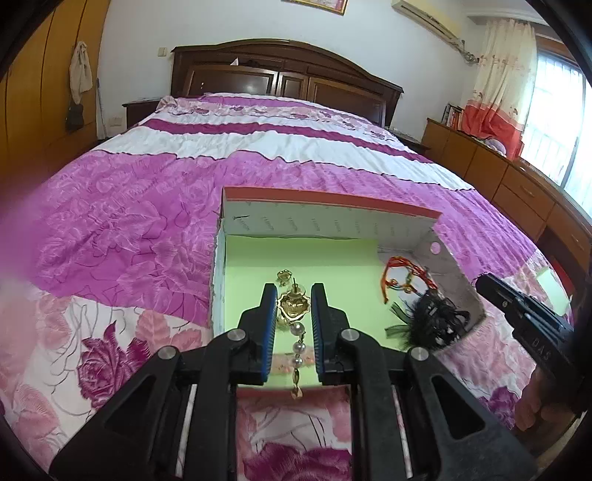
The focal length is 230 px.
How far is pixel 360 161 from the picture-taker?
0.63 meters

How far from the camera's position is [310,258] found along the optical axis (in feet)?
0.83

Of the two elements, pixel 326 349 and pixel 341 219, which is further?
pixel 341 219

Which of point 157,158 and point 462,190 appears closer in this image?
point 157,158

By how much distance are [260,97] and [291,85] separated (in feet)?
1.37

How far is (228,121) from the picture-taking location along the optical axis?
82.0 centimetres

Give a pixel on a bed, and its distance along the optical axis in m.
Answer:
[155, 207], 0.260 m

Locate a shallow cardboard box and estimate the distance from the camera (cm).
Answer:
(333, 218), 23.9 cm

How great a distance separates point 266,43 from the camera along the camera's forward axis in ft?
4.20

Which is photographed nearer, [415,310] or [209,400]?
[209,400]

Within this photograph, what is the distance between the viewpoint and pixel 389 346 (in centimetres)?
18.5

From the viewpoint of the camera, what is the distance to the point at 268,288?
0.11 meters

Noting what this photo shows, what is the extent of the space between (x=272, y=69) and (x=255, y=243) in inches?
70.48

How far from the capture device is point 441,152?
169.2 centimetres

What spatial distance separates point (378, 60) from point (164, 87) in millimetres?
1848

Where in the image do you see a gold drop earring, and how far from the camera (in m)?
[292,307], 0.117 m

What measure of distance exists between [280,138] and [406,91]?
186.9 centimetres

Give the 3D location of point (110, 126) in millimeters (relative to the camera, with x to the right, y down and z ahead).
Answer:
(-1658, -1006, 1396)

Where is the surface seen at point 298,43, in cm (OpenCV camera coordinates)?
(4.8, -151.2, 130.6)

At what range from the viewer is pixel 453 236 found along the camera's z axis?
0.37 meters
